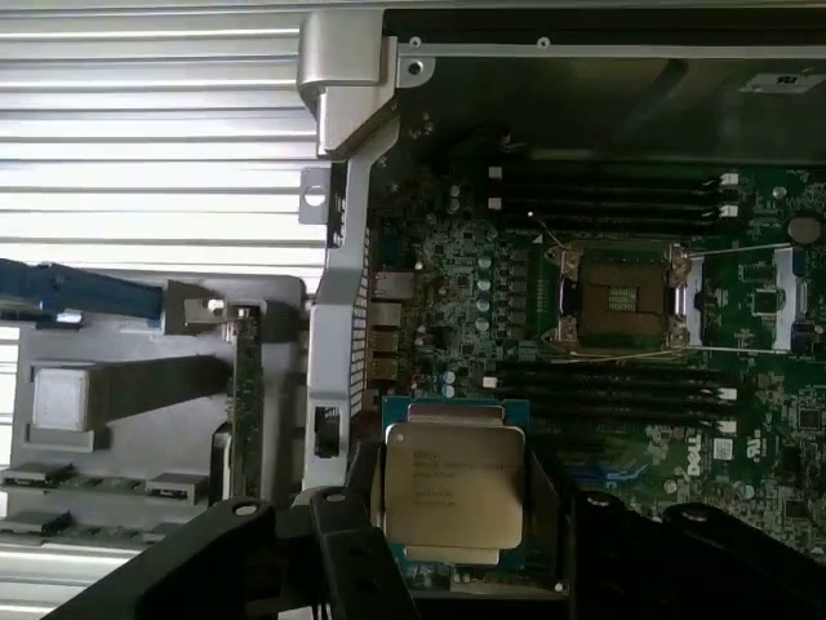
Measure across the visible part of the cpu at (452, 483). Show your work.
Real size ≈ 4.3 cm
Edges: (450, 563), (455, 400)
Apparent size = √((455 − 450)² + (563 − 400)²) = 163 px
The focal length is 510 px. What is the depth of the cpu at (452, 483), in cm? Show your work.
Distance = focal length × real size ÷ apparent size = 510 × 4.3 ÷ 163 = 13.5 cm
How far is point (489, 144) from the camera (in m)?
0.323
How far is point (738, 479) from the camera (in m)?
0.326
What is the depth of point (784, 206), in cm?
33.1
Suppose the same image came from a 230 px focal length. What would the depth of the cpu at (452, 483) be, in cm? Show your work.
Distance = focal length × real size ÷ apparent size = 230 × 4.3 ÷ 163 = 6.1 cm
